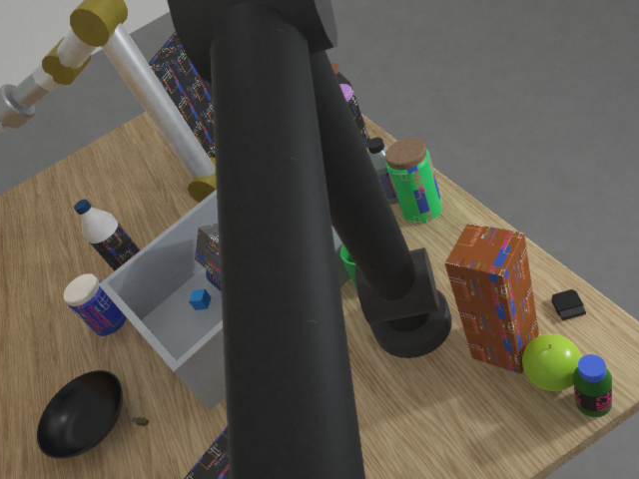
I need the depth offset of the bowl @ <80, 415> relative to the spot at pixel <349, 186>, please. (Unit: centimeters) 43.0
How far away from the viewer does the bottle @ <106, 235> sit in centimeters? 118.2
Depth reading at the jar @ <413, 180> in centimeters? 100.5
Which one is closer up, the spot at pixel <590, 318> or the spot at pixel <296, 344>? spot at pixel <296, 344>
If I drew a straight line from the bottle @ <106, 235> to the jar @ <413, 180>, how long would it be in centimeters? 61.5
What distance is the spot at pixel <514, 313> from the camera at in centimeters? 74.3
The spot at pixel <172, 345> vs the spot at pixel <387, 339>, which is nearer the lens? spot at pixel <387, 339>
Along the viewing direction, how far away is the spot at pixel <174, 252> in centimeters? 114.1
